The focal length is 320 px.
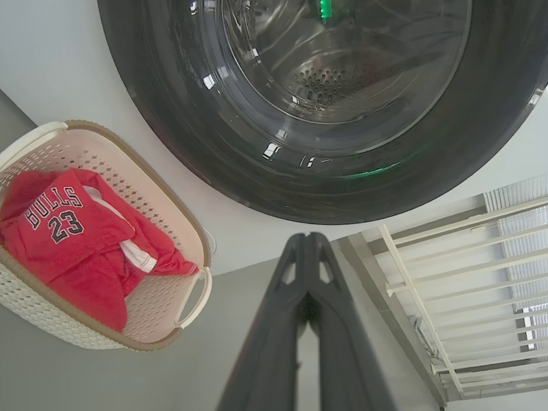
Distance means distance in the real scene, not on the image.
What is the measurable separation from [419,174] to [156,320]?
449 mm

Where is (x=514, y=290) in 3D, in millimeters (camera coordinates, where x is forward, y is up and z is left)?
(1964, -585, -1646)

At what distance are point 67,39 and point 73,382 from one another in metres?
0.478

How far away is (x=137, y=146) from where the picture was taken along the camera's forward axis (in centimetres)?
52.0

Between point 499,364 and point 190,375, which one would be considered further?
point 499,364

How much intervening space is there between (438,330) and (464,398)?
3.830 feet

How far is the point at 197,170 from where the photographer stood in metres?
0.475

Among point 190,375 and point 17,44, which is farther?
point 190,375

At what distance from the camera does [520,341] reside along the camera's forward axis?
7.505 ft

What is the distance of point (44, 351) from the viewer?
455 millimetres

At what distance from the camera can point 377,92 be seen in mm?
434

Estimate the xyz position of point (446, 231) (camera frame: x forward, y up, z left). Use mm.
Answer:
(1825, -160, -1055)

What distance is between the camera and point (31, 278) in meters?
0.351

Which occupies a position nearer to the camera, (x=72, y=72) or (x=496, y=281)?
(x=72, y=72)

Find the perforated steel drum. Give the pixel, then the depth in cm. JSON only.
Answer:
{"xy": [331, 85], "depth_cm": 45.8}

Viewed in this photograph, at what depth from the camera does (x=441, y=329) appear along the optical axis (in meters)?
2.344

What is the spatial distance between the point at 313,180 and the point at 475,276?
6.619 feet

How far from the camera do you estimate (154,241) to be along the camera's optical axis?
54.1 centimetres
